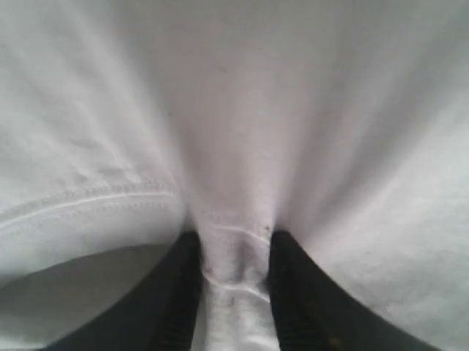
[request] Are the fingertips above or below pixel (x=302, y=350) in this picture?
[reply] above
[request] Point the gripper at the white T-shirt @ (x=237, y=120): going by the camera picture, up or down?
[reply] up
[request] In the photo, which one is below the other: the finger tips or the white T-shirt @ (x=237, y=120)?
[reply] the finger tips
